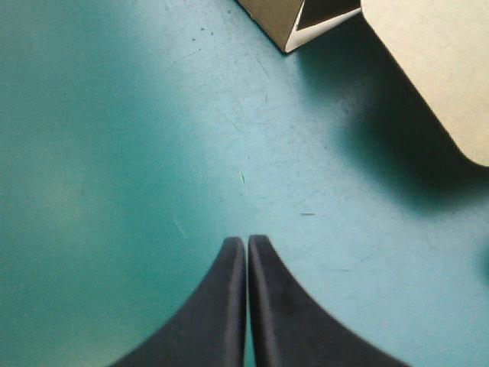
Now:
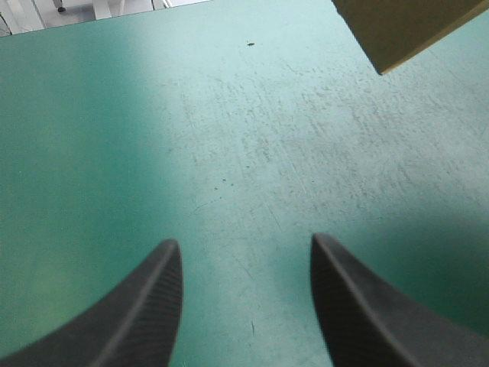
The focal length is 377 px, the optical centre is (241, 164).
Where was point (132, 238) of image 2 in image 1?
[102, 99]
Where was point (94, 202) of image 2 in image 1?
[53, 62]
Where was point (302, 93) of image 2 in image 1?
out of view
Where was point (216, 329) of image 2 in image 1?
[204, 184]
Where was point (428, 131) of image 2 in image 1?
out of view
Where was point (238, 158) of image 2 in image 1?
out of view
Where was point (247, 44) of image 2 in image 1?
out of view
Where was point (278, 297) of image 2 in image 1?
[269, 148]
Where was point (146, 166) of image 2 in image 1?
[108, 17]
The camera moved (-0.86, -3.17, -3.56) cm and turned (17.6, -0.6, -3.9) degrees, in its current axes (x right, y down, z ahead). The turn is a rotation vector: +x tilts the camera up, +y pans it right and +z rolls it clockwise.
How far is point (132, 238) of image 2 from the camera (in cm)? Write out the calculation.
In image 1: (102, 99)
Lens distortion: small
Corrected for the turn = (102, 99) rotated by (-17.6, 0.6, 3.9) degrees = (108, 207)
Shift in y = 207 - 238 = -31 px
Pixels from centre = 207 - 164 = 43 px
Depth = (focal length · move down - pixels from centre · move ahead) / shift = (377 · (-3.17) - 43 · (-3.56)) / (-31) = (-1195.09 - (-153.08)) / (-31) = -1042.01 / (-31) = 33.6 cm
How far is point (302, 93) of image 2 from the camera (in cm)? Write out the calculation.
In image 1: out of view, so can't triangulate
Depth ≈ 46.4 cm
